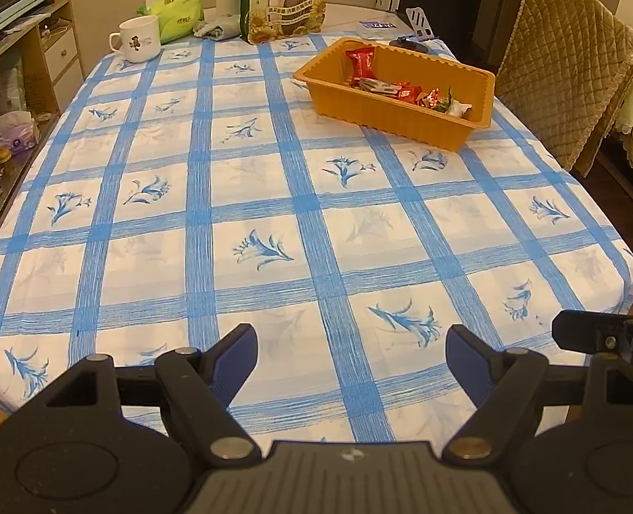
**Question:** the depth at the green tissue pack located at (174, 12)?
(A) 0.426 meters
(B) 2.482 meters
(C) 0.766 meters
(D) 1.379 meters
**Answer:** C

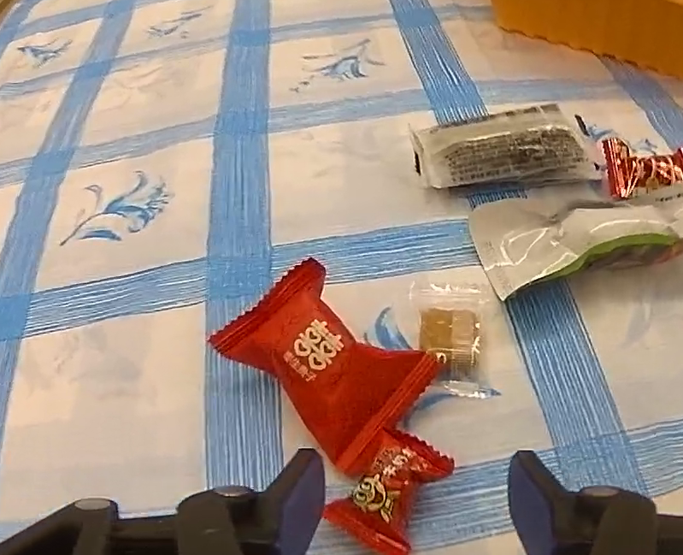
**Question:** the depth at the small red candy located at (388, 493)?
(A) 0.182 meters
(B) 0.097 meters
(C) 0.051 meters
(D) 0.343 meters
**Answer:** A

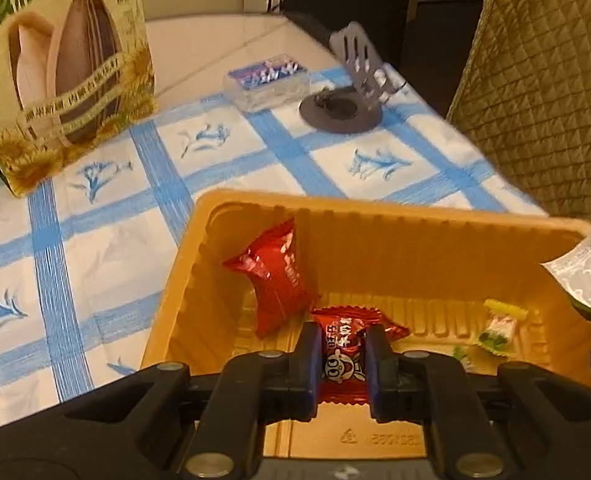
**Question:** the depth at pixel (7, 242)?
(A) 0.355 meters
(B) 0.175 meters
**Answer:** A

